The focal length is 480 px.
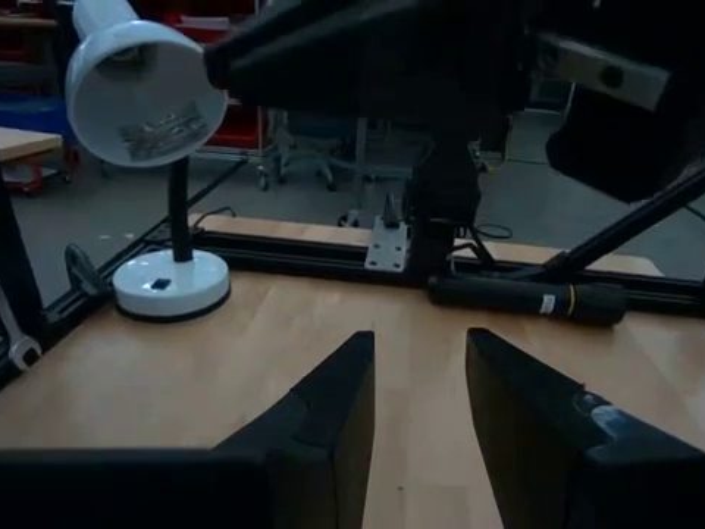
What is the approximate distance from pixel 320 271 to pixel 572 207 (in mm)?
3237

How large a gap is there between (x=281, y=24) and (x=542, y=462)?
0.134 meters

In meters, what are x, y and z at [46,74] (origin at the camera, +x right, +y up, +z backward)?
(-2.062, 1.283, -3.282)

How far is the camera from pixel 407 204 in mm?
578

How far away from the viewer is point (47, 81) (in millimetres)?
3290

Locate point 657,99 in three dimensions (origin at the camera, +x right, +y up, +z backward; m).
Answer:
(0.080, 0.043, -0.120)

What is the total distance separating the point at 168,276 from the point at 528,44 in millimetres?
485

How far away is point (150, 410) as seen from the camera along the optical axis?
0.398 meters

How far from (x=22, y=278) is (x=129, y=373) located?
0.132 meters

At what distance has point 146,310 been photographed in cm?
50.8

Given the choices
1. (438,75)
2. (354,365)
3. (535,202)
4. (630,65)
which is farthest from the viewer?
(535,202)

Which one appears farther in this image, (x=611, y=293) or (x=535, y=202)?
(x=535, y=202)

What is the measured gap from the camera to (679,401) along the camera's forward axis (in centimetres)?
43.4

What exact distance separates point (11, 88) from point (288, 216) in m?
2.081

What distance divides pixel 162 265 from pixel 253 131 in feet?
9.922

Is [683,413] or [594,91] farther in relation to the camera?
[683,413]

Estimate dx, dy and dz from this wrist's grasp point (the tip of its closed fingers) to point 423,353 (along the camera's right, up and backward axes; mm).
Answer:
(58, -72, -378)

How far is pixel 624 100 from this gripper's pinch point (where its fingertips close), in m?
0.091

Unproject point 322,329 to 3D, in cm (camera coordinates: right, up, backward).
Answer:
(-3.2, -7.1, -51.8)

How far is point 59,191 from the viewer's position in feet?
10.241

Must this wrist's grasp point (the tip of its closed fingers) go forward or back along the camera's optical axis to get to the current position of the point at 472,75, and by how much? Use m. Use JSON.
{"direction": "forward", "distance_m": 0.038}

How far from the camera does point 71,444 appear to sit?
362 millimetres

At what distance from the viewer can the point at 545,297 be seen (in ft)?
1.788

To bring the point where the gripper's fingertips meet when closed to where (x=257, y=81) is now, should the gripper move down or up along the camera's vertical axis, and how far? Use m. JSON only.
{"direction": "up", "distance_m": 0.071}

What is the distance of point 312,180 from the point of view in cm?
361.5

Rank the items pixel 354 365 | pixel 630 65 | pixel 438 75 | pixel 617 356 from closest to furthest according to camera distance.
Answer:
pixel 354 365 < pixel 630 65 < pixel 438 75 < pixel 617 356

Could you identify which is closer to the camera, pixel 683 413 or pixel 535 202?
pixel 683 413
